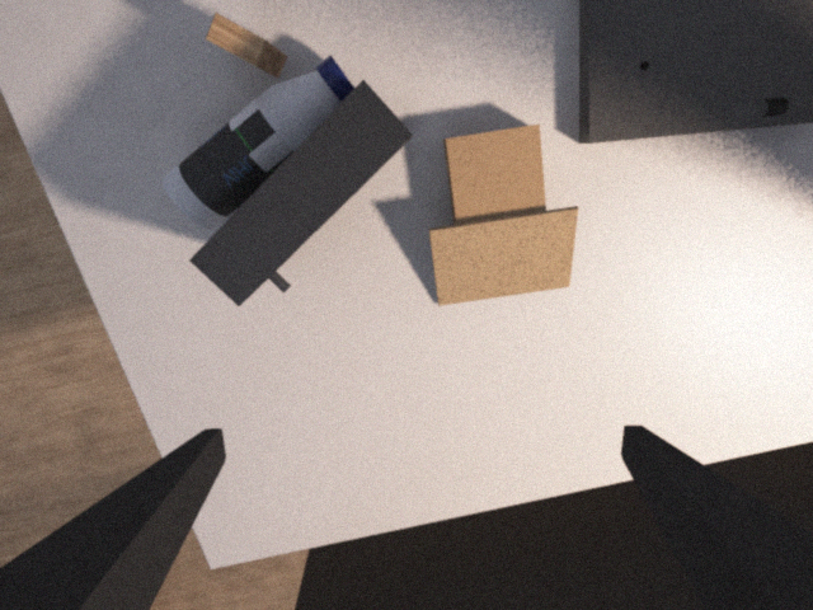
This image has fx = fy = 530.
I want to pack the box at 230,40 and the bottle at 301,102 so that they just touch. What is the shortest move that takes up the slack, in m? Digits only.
0.007

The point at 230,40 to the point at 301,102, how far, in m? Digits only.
0.053

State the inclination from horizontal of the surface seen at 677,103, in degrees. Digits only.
0

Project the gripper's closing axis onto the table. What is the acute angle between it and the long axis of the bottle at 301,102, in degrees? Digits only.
36

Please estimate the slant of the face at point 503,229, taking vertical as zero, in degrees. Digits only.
62

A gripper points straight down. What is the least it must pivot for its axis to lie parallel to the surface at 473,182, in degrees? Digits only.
90

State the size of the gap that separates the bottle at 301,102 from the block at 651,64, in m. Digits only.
0.157

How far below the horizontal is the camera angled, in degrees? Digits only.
73

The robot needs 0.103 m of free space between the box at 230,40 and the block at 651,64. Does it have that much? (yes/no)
Yes

